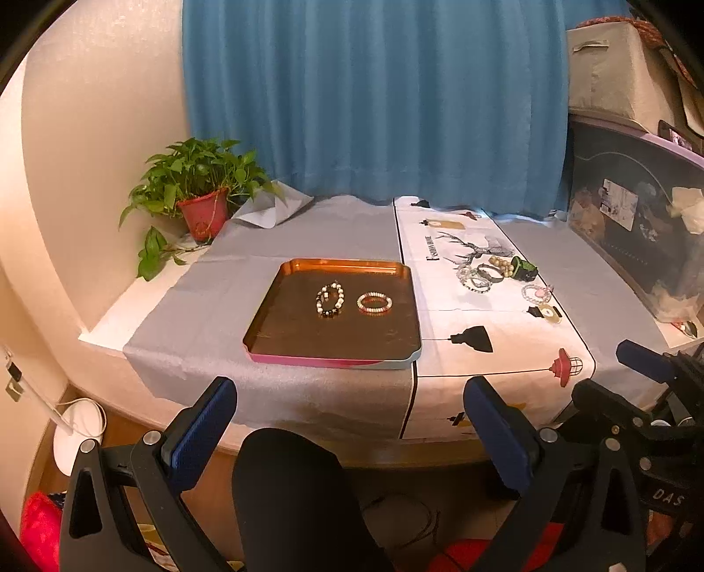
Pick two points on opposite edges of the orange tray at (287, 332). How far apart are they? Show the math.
Real size ≈ 25.8 cm
Edge pixels: (257, 310), (417, 316)
Size in the image = √((417 - 257)² + (316 - 310)²) = 160 px
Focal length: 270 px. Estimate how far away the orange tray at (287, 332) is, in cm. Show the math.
Depth = focal length × real size / size in the image = 270 × 25.8 / 160 = 43.5 cm
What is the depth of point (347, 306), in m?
0.448
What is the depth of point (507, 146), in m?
0.611
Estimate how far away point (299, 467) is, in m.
0.249
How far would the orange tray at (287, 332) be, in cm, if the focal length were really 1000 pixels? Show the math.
Depth = focal length × real size / size in the image = 1000 × 25.8 / 160 = 161.2 cm
